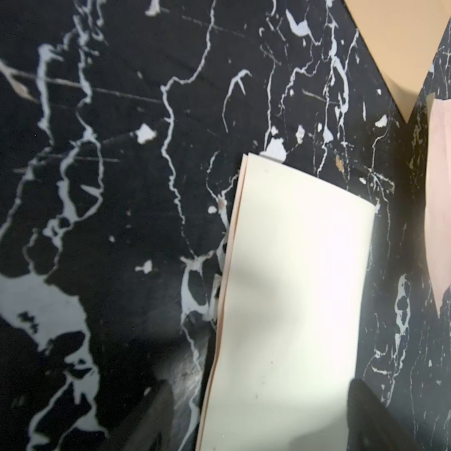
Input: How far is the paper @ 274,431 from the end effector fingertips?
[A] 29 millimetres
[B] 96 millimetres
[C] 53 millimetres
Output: C
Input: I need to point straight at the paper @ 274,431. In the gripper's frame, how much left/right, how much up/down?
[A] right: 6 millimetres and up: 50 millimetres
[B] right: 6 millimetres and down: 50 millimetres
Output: B
